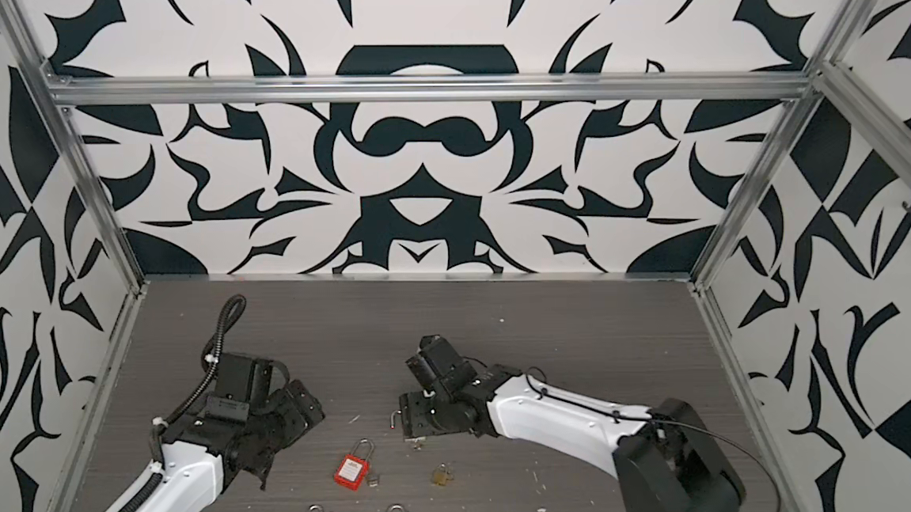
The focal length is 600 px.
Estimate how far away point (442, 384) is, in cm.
75.6
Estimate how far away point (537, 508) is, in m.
0.93
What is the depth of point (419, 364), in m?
0.78
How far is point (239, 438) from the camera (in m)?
0.63
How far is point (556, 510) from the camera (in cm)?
92.7
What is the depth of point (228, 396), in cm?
67.1
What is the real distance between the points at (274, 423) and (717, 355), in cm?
87.8
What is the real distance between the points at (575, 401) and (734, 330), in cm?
76.9
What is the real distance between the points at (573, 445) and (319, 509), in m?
0.45
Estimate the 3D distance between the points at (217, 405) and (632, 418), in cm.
43.5
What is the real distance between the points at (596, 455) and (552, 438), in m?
0.06
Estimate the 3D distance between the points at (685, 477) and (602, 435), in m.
0.08
